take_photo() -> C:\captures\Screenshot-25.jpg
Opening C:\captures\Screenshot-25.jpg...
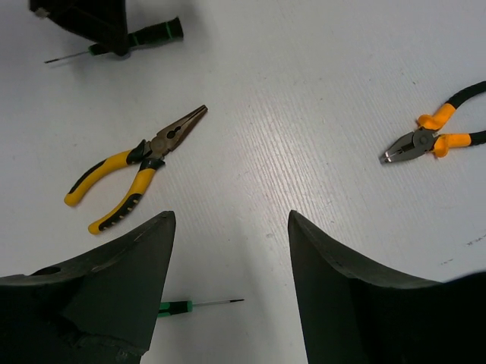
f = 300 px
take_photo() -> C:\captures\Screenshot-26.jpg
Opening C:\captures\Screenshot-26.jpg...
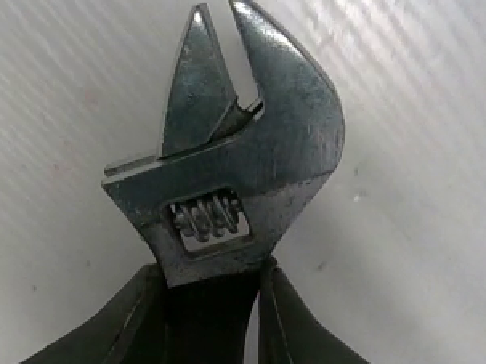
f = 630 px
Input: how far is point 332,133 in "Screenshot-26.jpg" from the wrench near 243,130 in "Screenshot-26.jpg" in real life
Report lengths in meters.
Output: 0.017
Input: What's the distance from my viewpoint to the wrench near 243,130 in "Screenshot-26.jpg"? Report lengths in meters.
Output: 0.121
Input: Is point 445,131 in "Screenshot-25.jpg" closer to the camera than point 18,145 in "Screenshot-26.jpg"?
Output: Nope
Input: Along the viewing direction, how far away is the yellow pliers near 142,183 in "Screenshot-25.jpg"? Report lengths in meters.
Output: 0.287
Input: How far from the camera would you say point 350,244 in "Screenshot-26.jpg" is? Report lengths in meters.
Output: 0.174
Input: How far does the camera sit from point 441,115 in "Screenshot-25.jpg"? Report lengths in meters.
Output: 0.286
